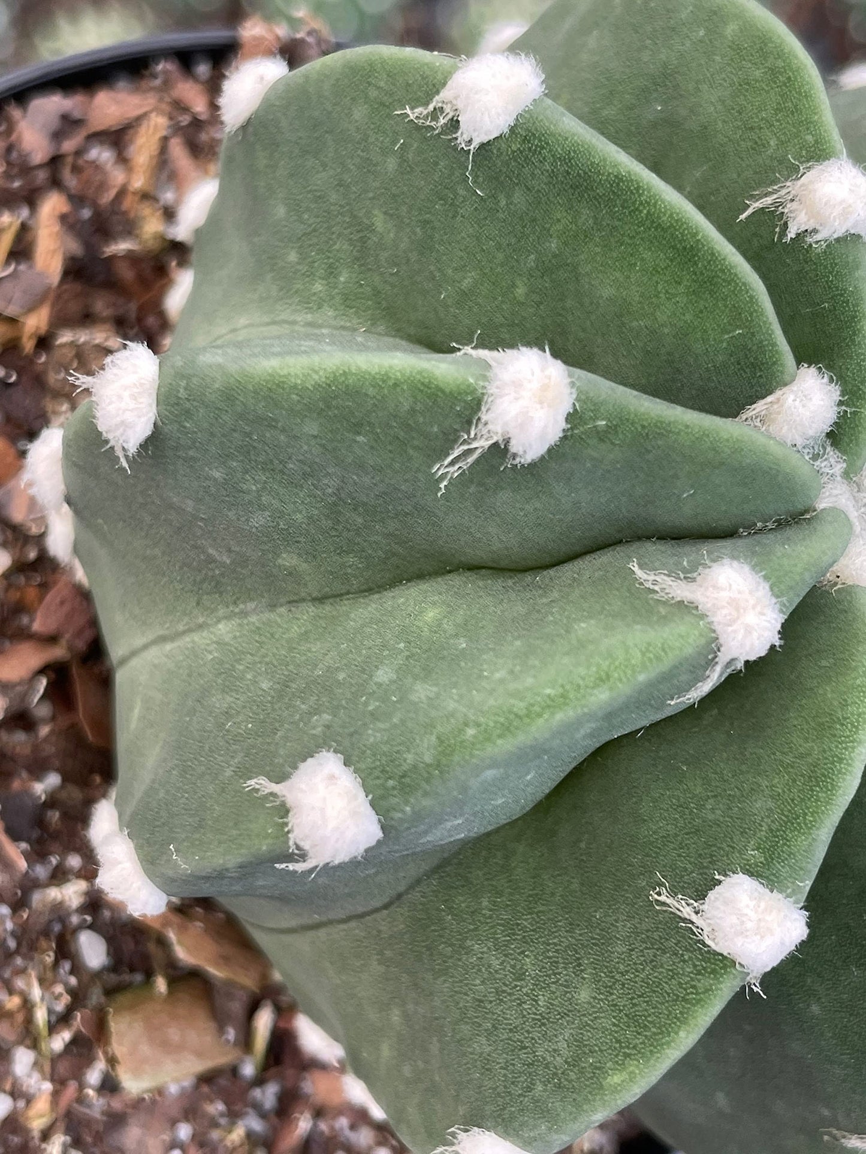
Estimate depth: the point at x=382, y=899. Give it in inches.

4.1 inches

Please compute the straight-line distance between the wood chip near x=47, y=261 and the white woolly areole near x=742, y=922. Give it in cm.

8.8 centimetres

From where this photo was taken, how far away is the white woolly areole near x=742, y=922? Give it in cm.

9.0 centimetres

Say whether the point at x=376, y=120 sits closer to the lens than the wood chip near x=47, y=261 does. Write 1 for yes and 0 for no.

1

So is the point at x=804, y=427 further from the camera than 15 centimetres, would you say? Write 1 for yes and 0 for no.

0

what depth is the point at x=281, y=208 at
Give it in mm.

105 millimetres

